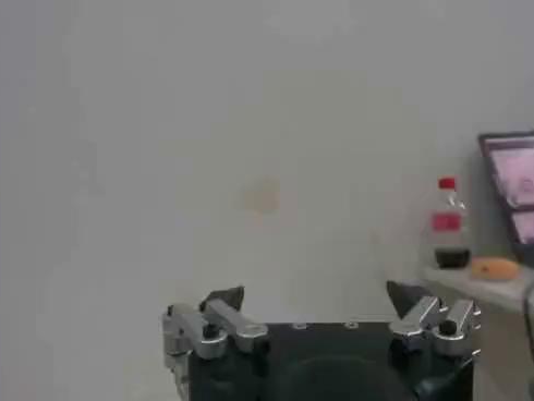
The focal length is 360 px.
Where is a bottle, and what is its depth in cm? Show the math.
Location: (448, 219)
Edges: (445, 178), (452, 268)
Size in pixels = √((452 − 445)² + (268 − 178)²) = 90 px
True size ≈ 16.6 cm
Depth = focal length × true size / size in pixels = 360 × 16.6 / 90 = 66.4 cm
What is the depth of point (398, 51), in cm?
70.8
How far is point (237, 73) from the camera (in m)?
0.64
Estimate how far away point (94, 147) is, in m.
0.58
